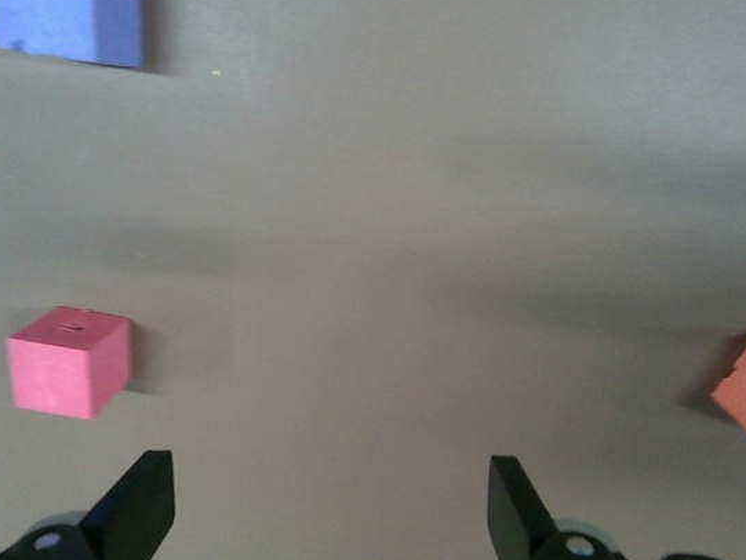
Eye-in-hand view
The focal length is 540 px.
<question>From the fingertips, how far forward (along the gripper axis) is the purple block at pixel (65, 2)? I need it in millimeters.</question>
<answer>156 mm</answer>
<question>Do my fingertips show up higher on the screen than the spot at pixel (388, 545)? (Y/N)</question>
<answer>Y</answer>
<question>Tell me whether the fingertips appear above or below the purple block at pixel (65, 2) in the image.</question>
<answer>below</answer>
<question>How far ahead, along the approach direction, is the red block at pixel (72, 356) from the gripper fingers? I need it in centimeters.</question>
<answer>21.6 cm</answer>
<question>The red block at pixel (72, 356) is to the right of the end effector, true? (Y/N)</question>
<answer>N</answer>
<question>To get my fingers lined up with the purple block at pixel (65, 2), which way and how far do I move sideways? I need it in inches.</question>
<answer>left: 6.3 in</answer>
